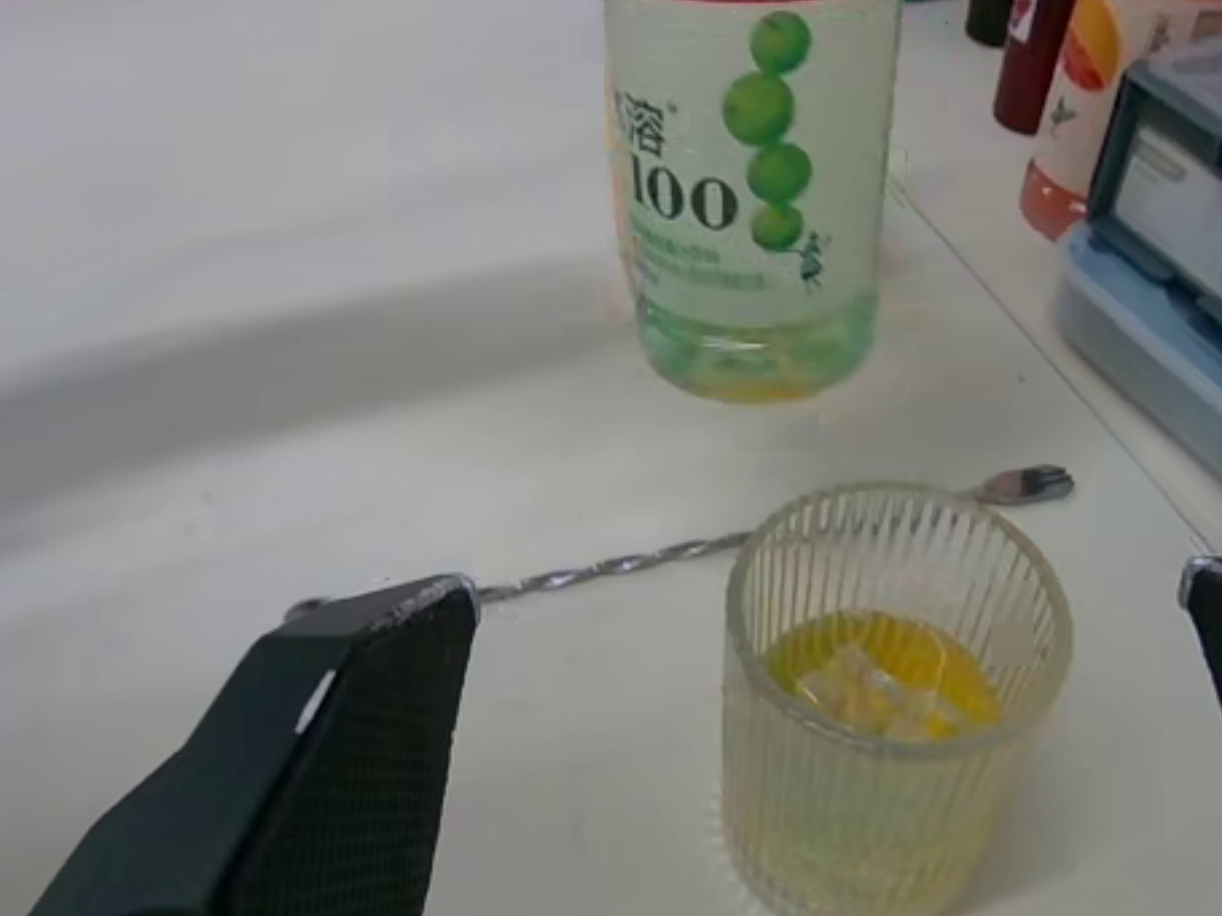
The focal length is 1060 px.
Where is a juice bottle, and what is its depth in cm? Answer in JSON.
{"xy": [753, 1], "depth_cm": 28.2}
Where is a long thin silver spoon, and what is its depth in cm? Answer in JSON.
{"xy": [1029, 484], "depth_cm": 35.9}
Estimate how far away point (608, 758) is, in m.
0.29
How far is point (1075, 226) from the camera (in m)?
0.40
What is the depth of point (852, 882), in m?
0.23
